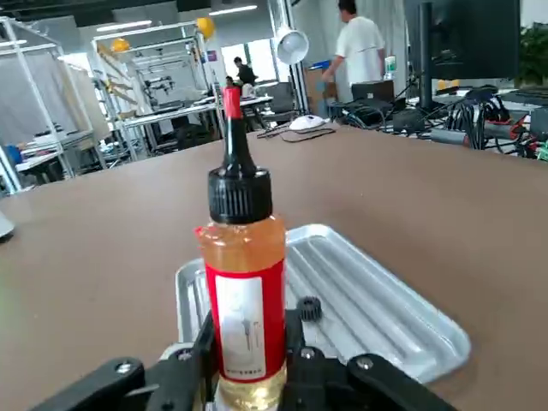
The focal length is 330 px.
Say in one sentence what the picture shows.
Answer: A gripper is at a small bottle of amber liquid with a red and white label, in front of a metal tray on a brown table in a busy workspace.
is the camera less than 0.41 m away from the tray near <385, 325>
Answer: yep
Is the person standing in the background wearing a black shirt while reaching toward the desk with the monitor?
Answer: No, the person standing by that desk is wearing a white shirt.
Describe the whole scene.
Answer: In the foreground, black gripper fingers are on either side of a bottle with a black cap and a red tip, and a silver tray with a small black ridged part lies behind it on a brown tabletop. Further back is a bright room with white metal frames, desks, a monitor and a tangle of cables. Two people can be seen in the background.
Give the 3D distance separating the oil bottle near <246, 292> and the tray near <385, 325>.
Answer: 0.193 m
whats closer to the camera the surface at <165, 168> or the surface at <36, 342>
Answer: the surface at <36, 342>
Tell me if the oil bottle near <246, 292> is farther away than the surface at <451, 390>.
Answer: nope
